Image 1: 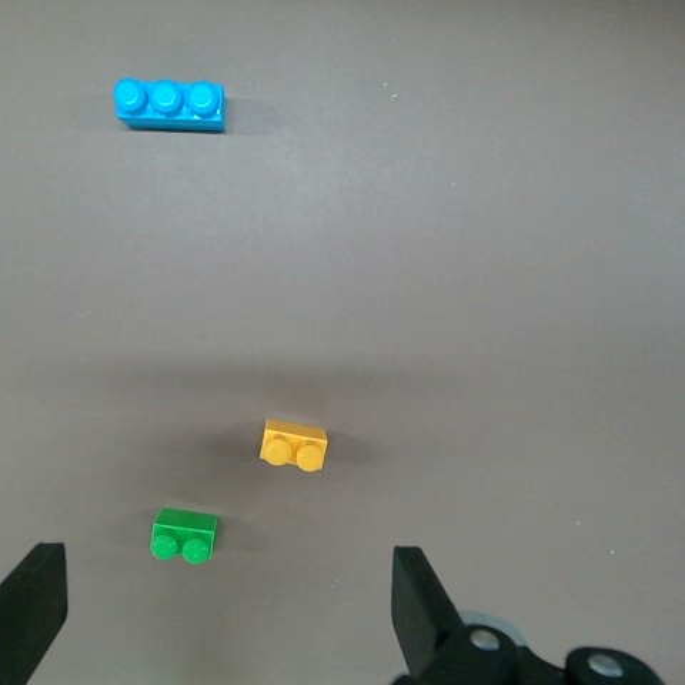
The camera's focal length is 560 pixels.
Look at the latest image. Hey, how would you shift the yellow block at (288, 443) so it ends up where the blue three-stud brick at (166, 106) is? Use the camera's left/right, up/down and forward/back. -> left by 10.9cm, up by 30.3cm and back by 5.9cm
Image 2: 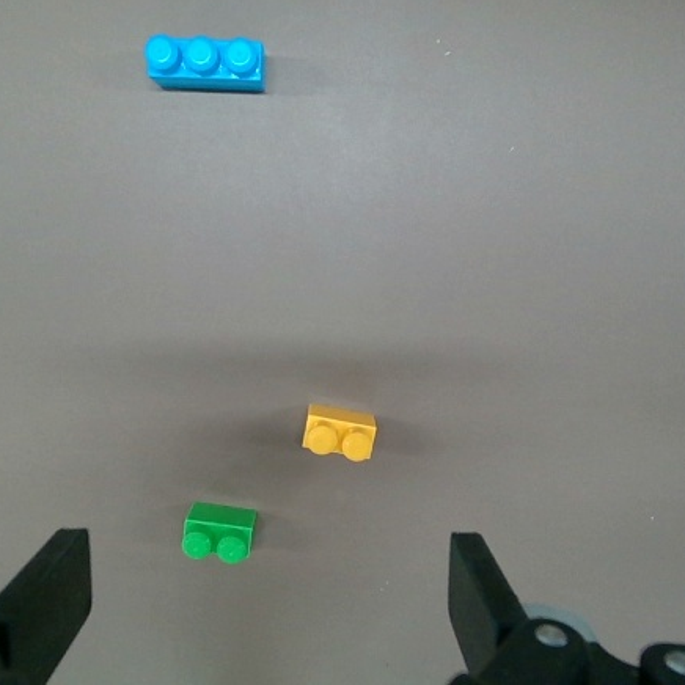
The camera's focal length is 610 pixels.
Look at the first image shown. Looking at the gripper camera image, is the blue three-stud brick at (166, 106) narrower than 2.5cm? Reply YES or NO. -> NO
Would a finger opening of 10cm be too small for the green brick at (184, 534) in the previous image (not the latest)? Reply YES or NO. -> NO
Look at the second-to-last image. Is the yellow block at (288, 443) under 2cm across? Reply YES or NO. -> NO
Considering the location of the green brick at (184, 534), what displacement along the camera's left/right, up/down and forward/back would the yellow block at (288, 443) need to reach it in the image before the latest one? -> left by 10.4cm, down by 9.5cm and forward by 1.7cm
